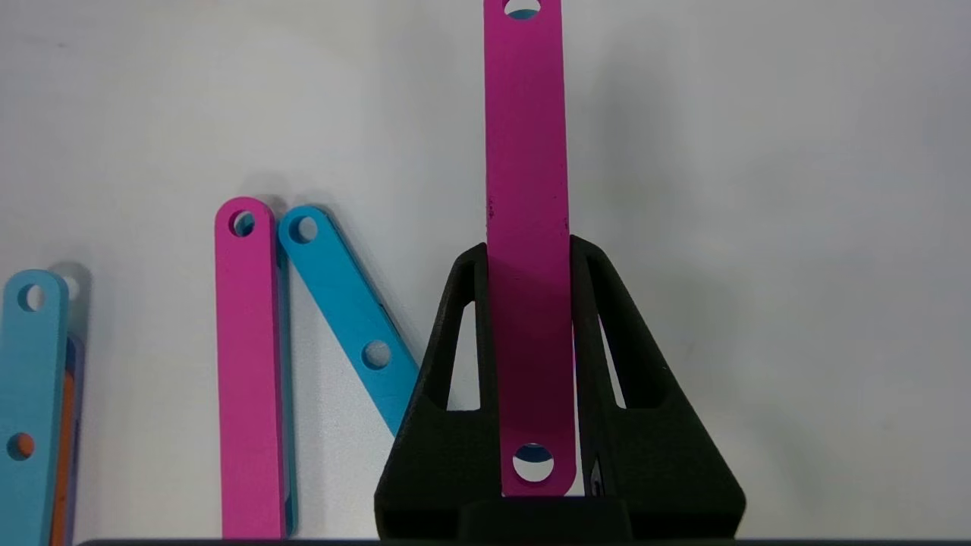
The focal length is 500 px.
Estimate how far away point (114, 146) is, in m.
0.182
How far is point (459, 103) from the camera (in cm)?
18.1
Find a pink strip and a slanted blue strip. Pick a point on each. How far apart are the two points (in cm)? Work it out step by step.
Pink strip: pixel (527, 226), depth ≈ 11.9 cm
Slanted blue strip: pixel (322, 258), depth ≈ 17.2 cm
Difference in the image plane ≈ 6.8 cm
Depth difference = 17.2 − 11.9 = 5.3 cm
Straight-line distance = √(difference in the image plane² + depth difference²) = √(6.8² + 5.3²) = 8.6 cm
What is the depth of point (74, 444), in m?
0.174
